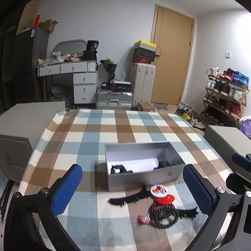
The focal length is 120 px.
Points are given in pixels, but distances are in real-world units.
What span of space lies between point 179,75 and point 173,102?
0.625 metres

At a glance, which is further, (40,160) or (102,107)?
(102,107)

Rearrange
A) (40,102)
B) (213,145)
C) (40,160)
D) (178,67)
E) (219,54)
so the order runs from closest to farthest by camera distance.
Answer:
(40,160)
(213,145)
(40,102)
(219,54)
(178,67)

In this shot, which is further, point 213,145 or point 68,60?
point 68,60

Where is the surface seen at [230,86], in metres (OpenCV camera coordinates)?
(1.290, -0.521, 0.997)

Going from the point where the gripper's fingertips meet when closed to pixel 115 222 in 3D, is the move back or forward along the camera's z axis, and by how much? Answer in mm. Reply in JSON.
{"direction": "forward", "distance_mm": 43}

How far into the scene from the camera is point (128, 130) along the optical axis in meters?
0.474

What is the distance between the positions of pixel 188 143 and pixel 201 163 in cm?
12.0

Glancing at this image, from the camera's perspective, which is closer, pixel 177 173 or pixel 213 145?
pixel 177 173

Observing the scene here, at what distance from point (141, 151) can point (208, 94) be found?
5.477ft

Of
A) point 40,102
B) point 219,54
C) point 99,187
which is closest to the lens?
point 99,187

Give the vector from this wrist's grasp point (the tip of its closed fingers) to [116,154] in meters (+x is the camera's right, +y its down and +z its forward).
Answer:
(-0.031, 0.034, 0.180)

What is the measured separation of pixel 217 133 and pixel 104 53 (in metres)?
1.988

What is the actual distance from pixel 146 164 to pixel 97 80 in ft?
5.729

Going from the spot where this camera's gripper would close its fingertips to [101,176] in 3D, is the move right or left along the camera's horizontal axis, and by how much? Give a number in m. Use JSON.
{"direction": "left", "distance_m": 0.068}

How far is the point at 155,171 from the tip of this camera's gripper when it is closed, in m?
0.124

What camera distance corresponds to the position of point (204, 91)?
1.739 m

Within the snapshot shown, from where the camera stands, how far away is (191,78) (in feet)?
6.829

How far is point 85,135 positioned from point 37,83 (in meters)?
1.757

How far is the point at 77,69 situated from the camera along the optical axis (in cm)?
140.4

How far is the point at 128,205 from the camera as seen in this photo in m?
0.209

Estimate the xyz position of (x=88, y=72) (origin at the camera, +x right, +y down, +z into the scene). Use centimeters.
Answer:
(-51.5, -73.7, 148.2)

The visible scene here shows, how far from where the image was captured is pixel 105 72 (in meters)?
1.868

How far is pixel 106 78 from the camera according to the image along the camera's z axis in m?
1.920

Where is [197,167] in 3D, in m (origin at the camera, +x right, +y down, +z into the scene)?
(0.234, 0.133, 0.316)

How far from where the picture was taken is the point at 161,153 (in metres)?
0.341

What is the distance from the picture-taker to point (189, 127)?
1.865 feet
